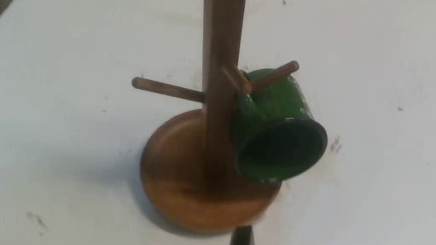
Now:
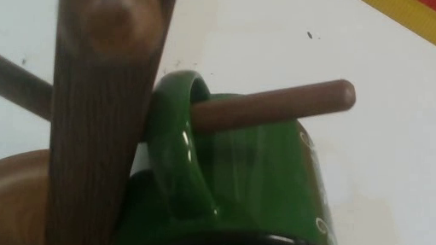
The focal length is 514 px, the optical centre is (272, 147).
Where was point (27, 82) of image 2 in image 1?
[194, 93]
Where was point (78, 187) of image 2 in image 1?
[216, 122]
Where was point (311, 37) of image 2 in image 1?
[285, 3]
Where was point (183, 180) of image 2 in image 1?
[251, 109]
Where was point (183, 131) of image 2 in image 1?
[246, 94]
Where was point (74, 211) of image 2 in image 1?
[216, 131]
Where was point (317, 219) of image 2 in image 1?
[301, 109]
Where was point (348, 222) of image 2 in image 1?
[331, 107]
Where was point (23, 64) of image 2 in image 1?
[142, 76]
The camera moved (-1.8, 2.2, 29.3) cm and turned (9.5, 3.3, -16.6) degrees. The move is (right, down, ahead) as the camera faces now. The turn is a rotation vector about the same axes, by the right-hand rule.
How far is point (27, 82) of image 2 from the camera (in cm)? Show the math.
In image 1: (194, 93)
Lens distortion: small
With the camera's turn undone = (194, 93) rotated by (-9.5, -3.3, 16.6) degrees = (171, 153)
Shift in x = 171 − 27 = 144 px
Pixels from centre = 171 − 272 = -101 px
Depth = (focal length × move right − pixels from centre × move ahead) / shift = (514 × (-1.8) − (-101) × 29.3) / 144 = (-925.2 − (-2959.3)) / 144 = 2034.1 / 144 = 14.1 cm
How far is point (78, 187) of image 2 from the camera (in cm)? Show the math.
In image 1: (216, 122)
Lens distortion: small
With the camera's turn undone = (216, 122) rotated by (-9.5, -3.3, 16.6) degrees = (183, 187)
Shift in x = 183 − 78 = 105 px
Pixels from centre = 183 − 272 = -89 px
Depth = (focal length × move right − pixels from centre × move ahead) / shift = (514 × (-1.8) − (-89) × 29.3) / 105 = (-925.2 − (-2607.7)) / 105 = 1682.5 / 105 = 16.0 cm
